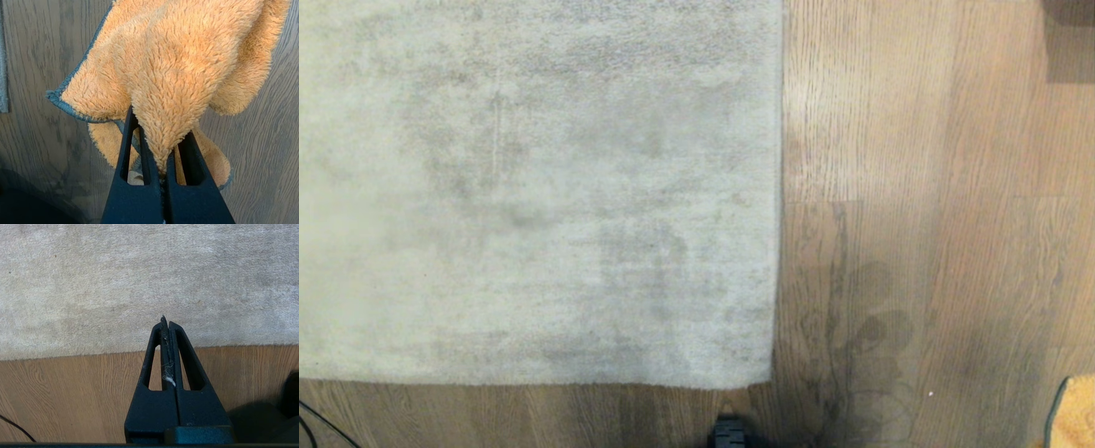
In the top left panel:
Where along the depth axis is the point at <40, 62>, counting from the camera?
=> Looks like 0.423 m.
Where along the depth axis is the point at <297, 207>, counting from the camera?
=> Looks like 0.553 m.
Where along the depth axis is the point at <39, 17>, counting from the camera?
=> Looks like 0.397 m.
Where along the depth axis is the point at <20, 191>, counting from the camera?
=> Looks like 0.491 m.
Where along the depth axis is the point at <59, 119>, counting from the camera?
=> Looks like 0.463 m.
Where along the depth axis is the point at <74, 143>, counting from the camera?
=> Looks like 0.481 m.
